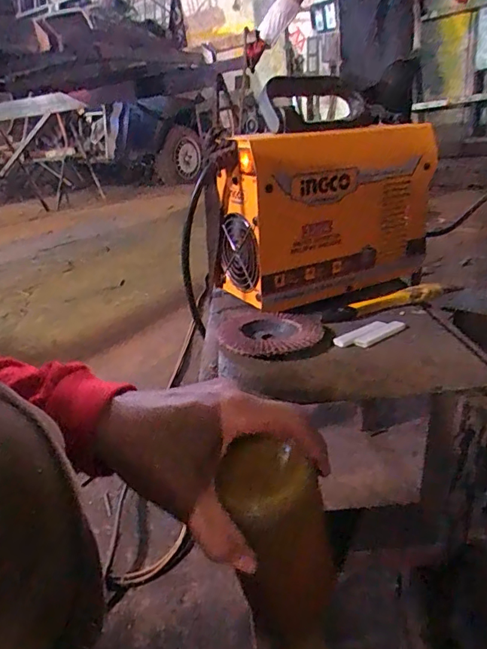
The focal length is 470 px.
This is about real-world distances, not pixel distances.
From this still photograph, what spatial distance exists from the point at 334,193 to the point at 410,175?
0.11 metres

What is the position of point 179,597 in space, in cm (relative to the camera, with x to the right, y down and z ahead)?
(-7.1, 30.6, 52.2)

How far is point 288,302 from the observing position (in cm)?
51.0

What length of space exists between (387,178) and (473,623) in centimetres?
47.2

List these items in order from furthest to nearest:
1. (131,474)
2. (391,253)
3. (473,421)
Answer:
(391,253)
(473,421)
(131,474)

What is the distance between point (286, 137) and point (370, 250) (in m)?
0.17

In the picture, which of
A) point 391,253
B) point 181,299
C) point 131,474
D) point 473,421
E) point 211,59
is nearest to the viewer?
point 131,474

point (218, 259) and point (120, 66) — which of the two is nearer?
point (218, 259)

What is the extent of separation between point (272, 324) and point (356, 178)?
0.612ft

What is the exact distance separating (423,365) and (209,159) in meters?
0.29

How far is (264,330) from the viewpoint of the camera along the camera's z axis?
1.469 ft

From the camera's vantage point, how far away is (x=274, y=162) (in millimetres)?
446

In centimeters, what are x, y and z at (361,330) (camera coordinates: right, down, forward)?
(11.0, 0.6, 43.2)

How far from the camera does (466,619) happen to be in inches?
18.64

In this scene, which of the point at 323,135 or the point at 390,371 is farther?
the point at 323,135

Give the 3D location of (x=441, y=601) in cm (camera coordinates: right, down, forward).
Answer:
(20.6, 29.0, 48.7)

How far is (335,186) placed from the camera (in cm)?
47.9

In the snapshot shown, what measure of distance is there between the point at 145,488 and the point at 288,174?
31.7cm

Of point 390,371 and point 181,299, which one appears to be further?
point 181,299

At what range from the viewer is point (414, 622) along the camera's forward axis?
0.47 meters

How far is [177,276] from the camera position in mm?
1973

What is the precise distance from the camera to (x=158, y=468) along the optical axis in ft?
0.86

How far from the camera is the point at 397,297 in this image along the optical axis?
1.621 ft
